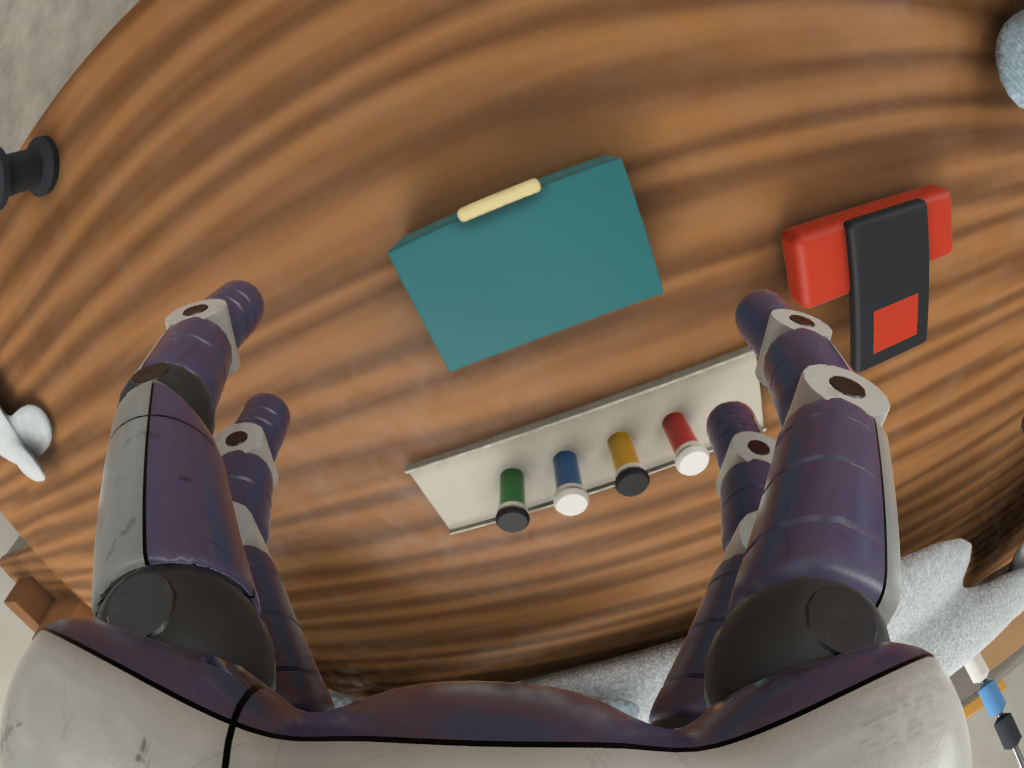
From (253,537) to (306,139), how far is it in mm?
265

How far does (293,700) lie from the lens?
0.279 ft

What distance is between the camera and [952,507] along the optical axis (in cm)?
48.7

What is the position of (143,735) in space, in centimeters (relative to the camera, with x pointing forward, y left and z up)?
(2.6, 3.6, -3.5)

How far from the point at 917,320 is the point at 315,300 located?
0.491 m

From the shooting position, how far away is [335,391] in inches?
14.54

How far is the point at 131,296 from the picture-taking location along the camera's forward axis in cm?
31.8

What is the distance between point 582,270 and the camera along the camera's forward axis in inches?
10.78

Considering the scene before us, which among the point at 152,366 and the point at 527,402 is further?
the point at 527,402

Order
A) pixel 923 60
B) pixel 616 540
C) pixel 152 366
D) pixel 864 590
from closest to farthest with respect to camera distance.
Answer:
pixel 864 590 → pixel 152 366 → pixel 923 60 → pixel 616 540

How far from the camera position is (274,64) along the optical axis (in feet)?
0.783

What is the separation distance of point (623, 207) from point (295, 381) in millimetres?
290

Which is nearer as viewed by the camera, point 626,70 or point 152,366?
point 152,366

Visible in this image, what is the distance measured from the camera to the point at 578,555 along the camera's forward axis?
18.65 inches

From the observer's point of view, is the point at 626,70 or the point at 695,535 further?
the point at 695,535

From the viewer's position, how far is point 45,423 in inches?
14.89

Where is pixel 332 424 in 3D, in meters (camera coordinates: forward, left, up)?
(0.386, 0.157, -0.036)

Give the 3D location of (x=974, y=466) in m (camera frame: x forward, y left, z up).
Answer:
(0.445, -0.698, -0.125)

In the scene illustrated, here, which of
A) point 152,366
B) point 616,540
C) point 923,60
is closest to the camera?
point 152,366

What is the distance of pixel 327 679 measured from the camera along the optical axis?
666 millimetres

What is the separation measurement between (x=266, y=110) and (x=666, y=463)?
435 mm

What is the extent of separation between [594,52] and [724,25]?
9.8 cm

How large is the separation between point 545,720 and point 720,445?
0.185 m
